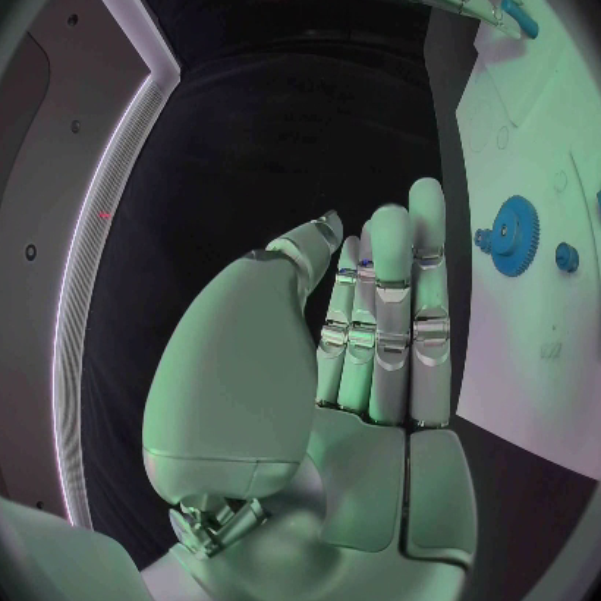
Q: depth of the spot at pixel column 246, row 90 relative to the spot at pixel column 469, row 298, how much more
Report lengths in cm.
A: 58.0
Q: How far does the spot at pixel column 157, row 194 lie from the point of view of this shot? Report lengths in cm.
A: 81.1
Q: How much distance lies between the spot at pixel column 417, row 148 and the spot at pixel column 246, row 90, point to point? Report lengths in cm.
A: 84.2
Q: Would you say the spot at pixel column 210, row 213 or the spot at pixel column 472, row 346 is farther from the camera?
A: spot at pixel column 210, row 213
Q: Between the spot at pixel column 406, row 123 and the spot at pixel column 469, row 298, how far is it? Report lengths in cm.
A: 73.2
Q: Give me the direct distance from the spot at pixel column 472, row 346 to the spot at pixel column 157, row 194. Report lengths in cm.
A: 122.1
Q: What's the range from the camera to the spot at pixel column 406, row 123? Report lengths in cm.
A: 61.2
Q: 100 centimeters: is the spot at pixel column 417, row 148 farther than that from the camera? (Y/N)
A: N
